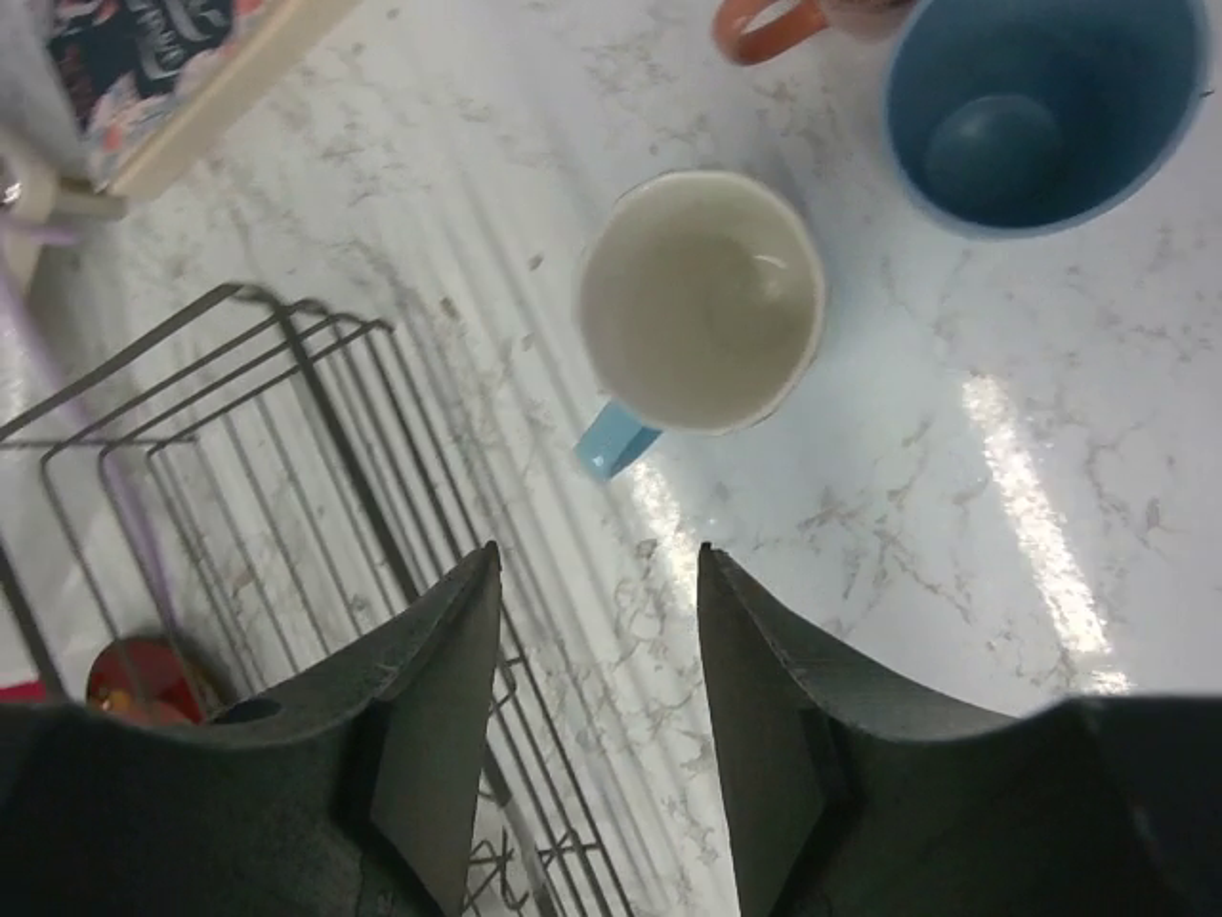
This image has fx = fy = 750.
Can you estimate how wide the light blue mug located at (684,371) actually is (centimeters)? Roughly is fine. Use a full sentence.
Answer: To grasp the light blue mug located at (684,371), the gripper must open about 8 cm.
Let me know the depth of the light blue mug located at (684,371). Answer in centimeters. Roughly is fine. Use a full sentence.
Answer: In this image, the depth of the light blue mug located at (684,371) is roughly 25 cm.
